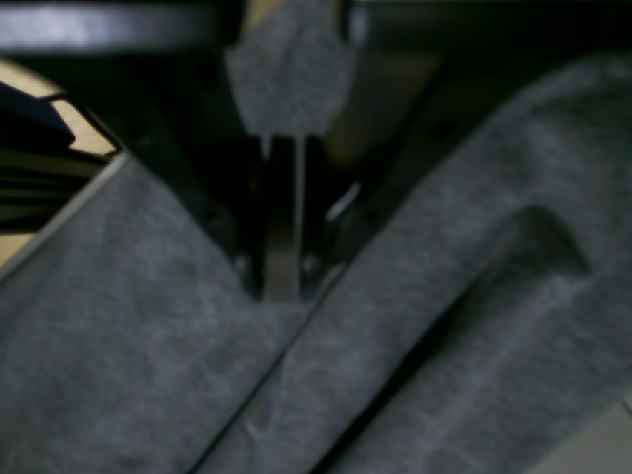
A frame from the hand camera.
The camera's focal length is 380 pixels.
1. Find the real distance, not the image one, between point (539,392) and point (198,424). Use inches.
It's about 4.9 in.
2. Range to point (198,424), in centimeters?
It's 15.7 cm away.
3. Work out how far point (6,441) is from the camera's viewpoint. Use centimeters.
16.5 cm.
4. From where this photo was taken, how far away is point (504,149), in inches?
Looks like 5.1 in.
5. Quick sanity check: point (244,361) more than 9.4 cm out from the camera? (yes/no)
Yes
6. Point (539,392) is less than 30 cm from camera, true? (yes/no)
Yes
